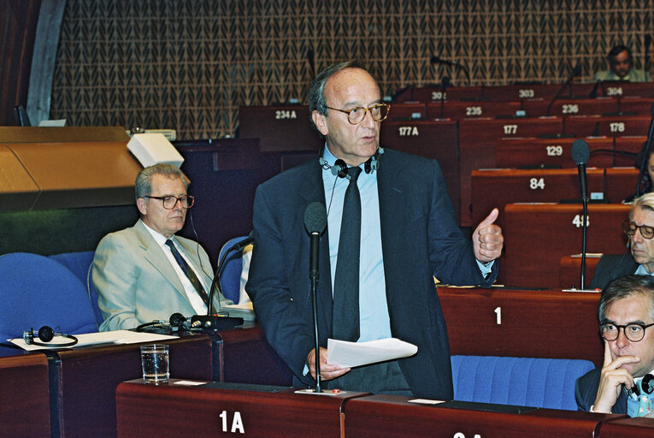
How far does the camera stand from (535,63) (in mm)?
20209

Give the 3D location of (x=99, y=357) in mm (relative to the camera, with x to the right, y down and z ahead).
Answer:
(-661, 402, 4403)

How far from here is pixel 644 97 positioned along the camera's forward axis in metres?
15.9

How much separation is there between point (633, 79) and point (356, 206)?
15183mm

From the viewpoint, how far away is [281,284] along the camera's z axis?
143 inches

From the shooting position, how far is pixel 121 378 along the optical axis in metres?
4.51

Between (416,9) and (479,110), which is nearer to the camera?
(479,110)

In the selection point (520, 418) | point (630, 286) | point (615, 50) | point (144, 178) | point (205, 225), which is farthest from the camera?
point (615, 50)

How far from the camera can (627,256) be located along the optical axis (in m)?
6.13

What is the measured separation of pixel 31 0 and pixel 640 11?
845cm

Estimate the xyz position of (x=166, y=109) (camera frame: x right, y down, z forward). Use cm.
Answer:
(-213, -145, 2002)

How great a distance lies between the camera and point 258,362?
5185mm

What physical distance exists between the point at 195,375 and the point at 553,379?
1.12 m

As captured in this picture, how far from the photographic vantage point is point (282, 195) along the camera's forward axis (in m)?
3.68

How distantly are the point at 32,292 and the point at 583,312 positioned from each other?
1.96 m

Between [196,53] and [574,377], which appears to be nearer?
[574,377]

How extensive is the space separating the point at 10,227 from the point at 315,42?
45.0ft

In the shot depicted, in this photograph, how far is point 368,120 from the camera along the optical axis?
3517mm

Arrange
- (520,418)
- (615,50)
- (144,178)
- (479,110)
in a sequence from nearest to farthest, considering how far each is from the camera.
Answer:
(520,418), (144,178), (479,110), (615,50)

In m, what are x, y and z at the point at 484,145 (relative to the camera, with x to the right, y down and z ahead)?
(1.32, -0.61, 12.70)

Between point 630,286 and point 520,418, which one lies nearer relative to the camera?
point 520,418

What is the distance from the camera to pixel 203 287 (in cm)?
622

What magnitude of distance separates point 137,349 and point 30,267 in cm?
109
